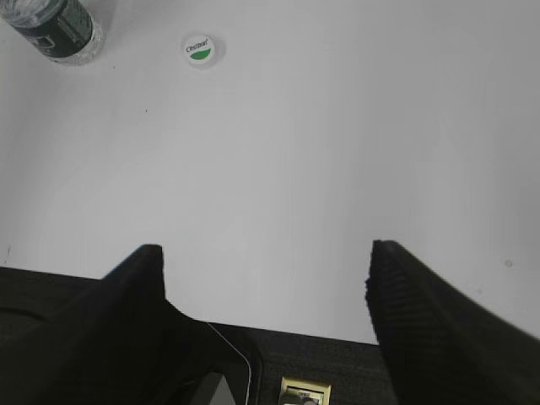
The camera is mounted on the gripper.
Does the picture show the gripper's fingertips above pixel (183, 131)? no
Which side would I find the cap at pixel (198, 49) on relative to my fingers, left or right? left
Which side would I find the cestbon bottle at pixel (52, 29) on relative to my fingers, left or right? left
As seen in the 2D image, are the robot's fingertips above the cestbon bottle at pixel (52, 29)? no
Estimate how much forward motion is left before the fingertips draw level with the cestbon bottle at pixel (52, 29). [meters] 0.276 meters
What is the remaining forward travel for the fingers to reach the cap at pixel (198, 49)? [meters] 0.321 meters
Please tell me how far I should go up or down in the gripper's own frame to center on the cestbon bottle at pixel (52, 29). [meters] up 0.050 meters
